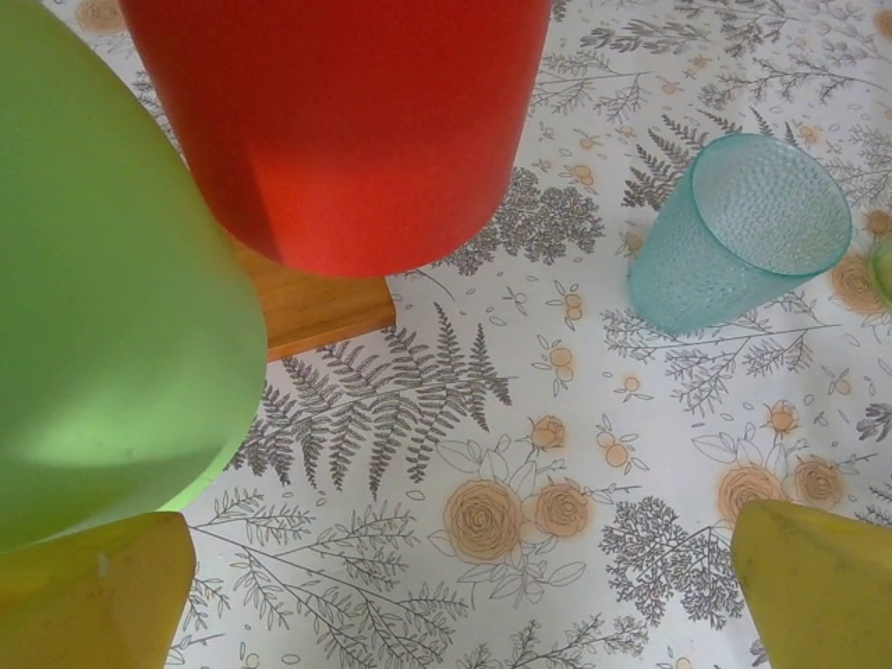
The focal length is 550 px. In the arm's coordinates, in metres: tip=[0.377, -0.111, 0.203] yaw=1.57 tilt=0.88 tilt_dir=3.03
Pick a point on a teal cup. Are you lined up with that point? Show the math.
Teal cup: pixel (739, 230)
Spot straight below the gripper: (411, 563)
Offset right in the image ~ 0.174 m
Offset up in the image ~ 0.165 m
Image right, in the arm's axes = (cos(yaw), sin(yaw)) = (cos(1.57), sin(1.57)) = (0.001, 1.000)
Image up, in the arm's axes = (-sin(yaw), cos(yaw)) = (-1.000, 0.001)
Move = offset right * image right + offset up * image up = 0.174 * (0.001, 1.000) + 0.165 * (-1.000, 0.001) = (-0.165, 0.174) m
Target = tip + move = (0.377, -0.111) + (-0.165, 0.174) = (0.212, 0.063) m
Length of the move = sqrt((-0.165)**2 + 0.174**2) = 0.240 m
Lined up (within 0.02 m)? 0.240 >= 0.02, so no
